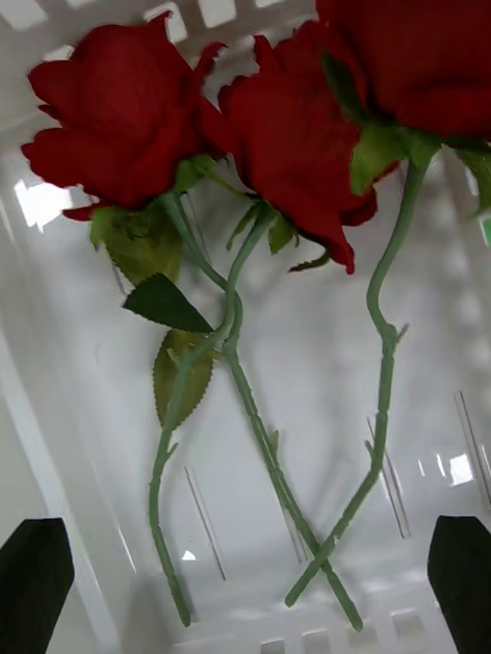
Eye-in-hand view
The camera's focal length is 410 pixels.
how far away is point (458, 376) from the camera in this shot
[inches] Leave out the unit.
8.5
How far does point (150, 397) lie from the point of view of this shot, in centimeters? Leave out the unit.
22.9
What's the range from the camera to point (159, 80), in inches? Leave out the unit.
5.8
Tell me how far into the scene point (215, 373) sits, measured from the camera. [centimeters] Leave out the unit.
22.5
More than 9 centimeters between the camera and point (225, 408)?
yes
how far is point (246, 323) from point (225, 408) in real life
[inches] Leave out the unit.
1.9
